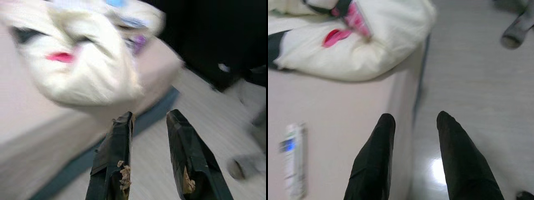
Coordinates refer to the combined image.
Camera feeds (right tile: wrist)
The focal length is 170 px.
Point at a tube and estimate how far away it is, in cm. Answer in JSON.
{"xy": [294, 160], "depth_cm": 32.5}
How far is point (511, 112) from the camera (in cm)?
79.8
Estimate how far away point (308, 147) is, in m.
0.34
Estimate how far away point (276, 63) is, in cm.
42.3
